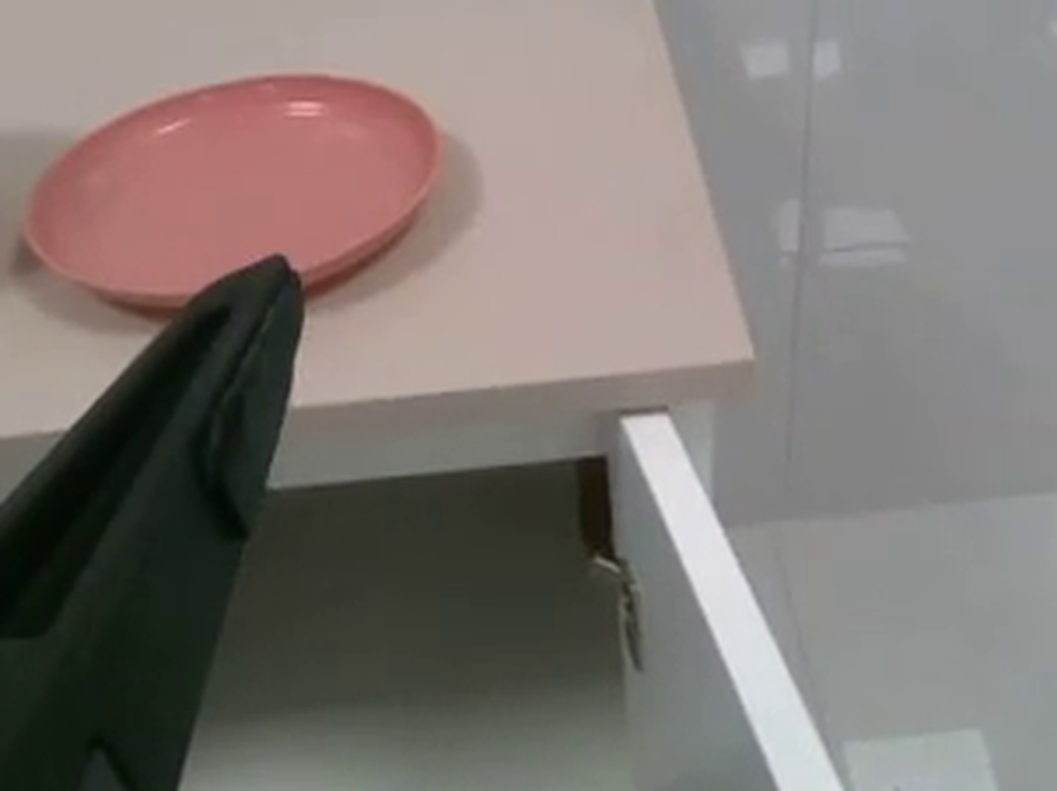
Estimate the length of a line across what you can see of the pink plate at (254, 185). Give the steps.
Physical size ≈ 16.4 cm
Endpoints: (30, 220), (439, 158)
Apparent size = sqrt((439 - 30)^2 + (220 - 158)^2) = 414 px
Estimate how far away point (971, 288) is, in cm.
115.9
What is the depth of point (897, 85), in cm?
100.1
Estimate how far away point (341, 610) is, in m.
0.745
